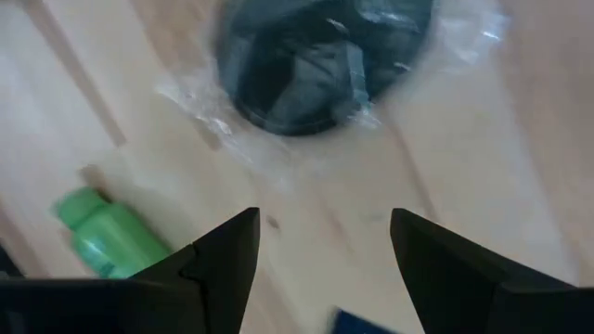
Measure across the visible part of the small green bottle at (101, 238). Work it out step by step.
Actual size ~ 3.7 cm
Endpoints: (81, 258), (131, 211)
Size in the image = sqrt((131 - 81)**2 + (258 - 211)**2) = 69 px
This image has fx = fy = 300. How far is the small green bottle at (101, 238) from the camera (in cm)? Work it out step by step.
Distance = focal length * actual size / size in the image = 300 * 3.7 / 69 = 16.1 cm
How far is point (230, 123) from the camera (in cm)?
15.1
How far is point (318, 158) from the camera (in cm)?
14.5
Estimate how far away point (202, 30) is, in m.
0.143
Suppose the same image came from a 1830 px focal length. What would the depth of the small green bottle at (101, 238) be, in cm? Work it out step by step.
Distance = focal length * actual size / size in the image = 1830 * 3.7 / 69 = 98.1 cm
